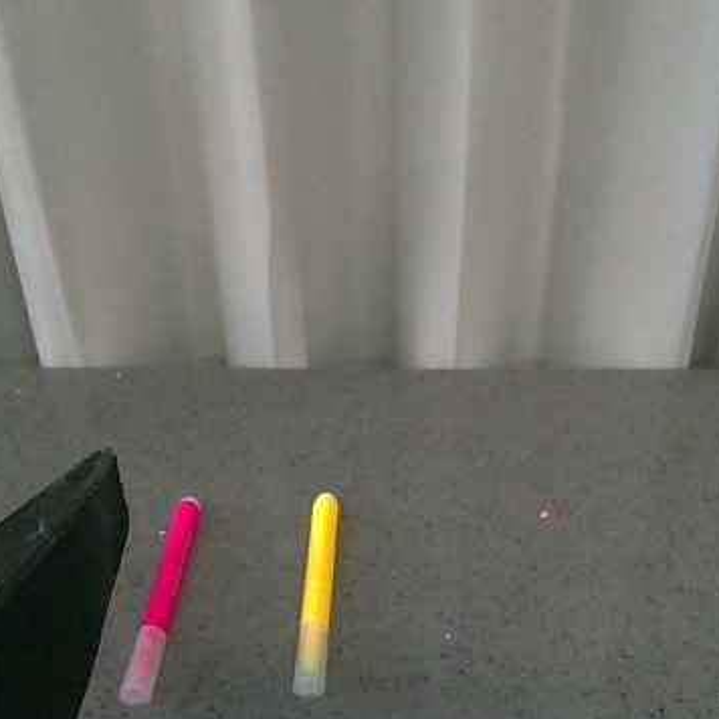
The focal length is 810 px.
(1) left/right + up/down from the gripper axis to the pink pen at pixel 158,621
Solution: 124 millimeters to the left / 290 millimeters down.
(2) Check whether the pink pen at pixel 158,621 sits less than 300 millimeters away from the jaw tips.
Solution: No.
